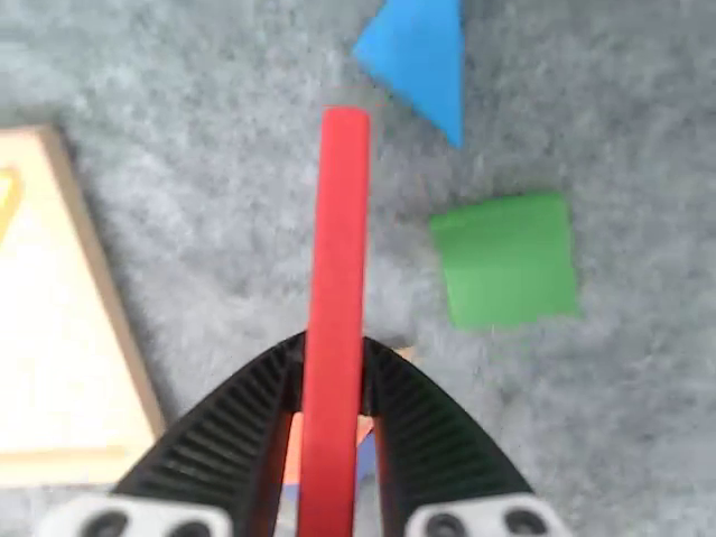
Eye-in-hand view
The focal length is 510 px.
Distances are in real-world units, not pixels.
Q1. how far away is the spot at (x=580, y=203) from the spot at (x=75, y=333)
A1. approximately 15.5 cm

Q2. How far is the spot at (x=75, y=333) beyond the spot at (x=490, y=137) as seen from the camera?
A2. approximately 3.0 cm

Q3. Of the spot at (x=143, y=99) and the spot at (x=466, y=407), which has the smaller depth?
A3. the spot at (x=143, y=99)

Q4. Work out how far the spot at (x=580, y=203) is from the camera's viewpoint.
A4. approximately 13.7 cm

